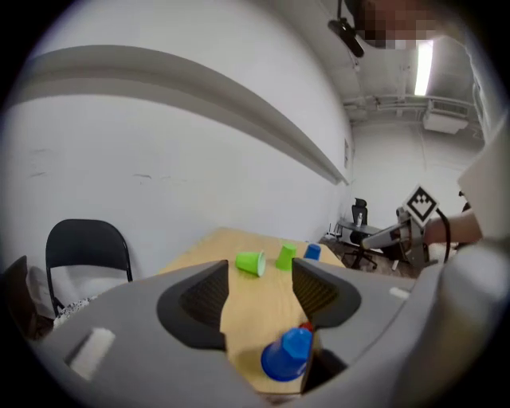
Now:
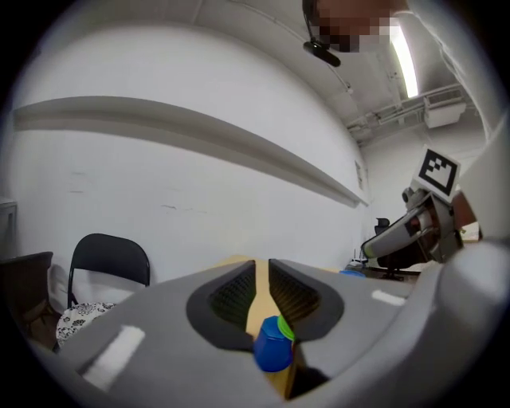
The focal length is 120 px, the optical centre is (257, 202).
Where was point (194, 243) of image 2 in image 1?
[175, 216]
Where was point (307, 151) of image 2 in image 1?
[304, 121]
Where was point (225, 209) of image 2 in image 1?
[210, 176]
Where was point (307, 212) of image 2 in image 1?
[293, 184]
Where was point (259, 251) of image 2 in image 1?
[244, 222]
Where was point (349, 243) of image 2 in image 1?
[326, 218]
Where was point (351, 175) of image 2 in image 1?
[339, 153]
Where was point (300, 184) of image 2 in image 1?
[290, 155]
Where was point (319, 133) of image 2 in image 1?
[317, 104]
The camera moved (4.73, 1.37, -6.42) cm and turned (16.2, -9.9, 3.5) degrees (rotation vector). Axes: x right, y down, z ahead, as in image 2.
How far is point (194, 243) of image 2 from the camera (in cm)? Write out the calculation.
In image 1: (175, 216)
Lens distortion: too large to triangulate
Estimated depth ≈ 57.8 cm
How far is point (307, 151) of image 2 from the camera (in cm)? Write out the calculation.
In image 1: (304, 121)
Lens distortion: too large to triangulate
Estimated depth ≈ 95.6 cm
